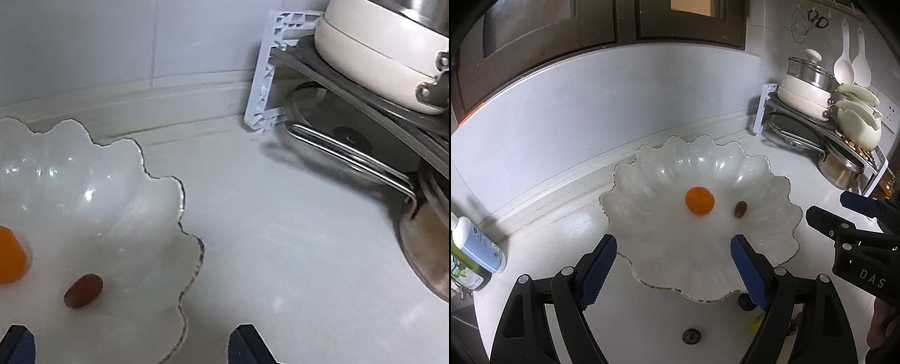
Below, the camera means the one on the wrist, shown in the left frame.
Which has more distance from the camera: the counter @ (305, 275) or the orange fruit @ (1, 254)?

That's the counter.

Point (97, 322) and the scalloped white bowl @ (162, 192): which one is nearer to the camera?

The nearer one is point (97, 322).

What's farther from the viewpoint: the reddish-brown date-like fruit @ (83, 291) or point (103, 215)?

Point (103, 215) is deeper.

